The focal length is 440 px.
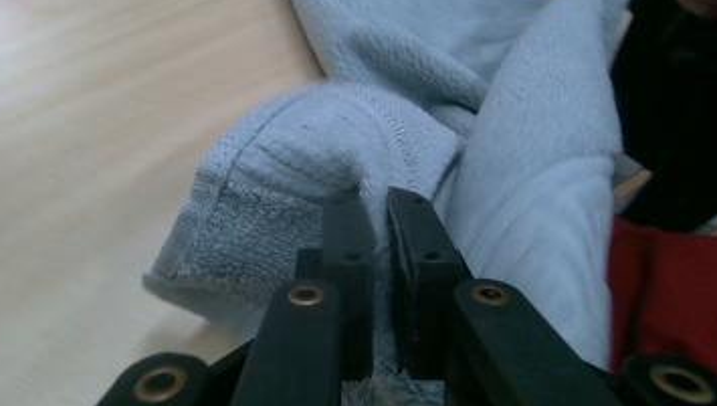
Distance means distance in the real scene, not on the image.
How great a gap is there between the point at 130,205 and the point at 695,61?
1.431ft

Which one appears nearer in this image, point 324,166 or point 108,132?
point 324,166

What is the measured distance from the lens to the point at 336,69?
228 mm

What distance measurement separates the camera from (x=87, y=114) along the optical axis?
174 millimetres

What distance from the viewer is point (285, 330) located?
62 mm

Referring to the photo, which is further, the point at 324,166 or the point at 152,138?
the point at 152,138

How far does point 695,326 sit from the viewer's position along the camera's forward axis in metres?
0.249

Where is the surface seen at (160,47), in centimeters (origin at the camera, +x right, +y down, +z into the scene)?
(-9.9, -7.7, 21.1)

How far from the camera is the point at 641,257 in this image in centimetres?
29.5

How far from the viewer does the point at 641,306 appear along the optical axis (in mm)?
261

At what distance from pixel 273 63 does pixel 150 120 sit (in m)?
0.079

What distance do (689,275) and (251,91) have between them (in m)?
0.277

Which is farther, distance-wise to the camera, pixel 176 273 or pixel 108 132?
pixel 108 132

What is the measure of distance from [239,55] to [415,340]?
0.644ft

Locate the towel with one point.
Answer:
(308, 146)

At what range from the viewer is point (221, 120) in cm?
19.9

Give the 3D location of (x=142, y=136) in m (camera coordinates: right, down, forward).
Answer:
(-0.091, -0.028, 0.178)

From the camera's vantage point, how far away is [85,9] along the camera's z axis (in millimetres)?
206
